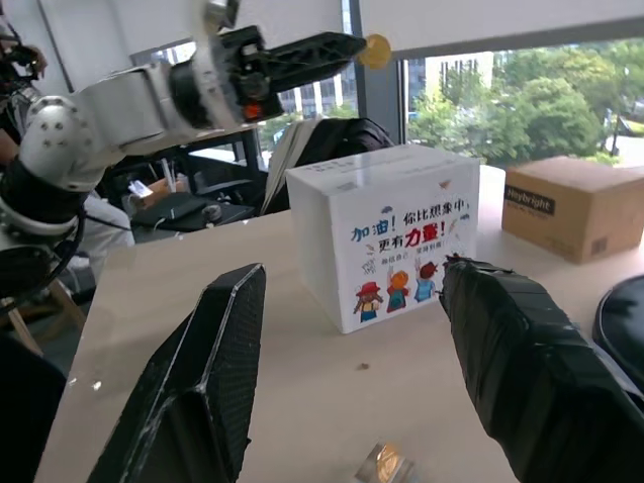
Q1. What's the distance to pixel <105, 347> from the camera position? Use millimetres.
A1. 418

Q2. Checking: how far is the white box at <387, 229> from my camera right now? Use millimetres.
A2. 376

Q3. At what distance from the camera does pixel <150, 382> appear? Use millimetres.
A3. 63

Q4. If you measured straight from pixel <150, 382> to the white box at <387, 229> with a ruler, what would you get? Use millimetres.
A4. 327

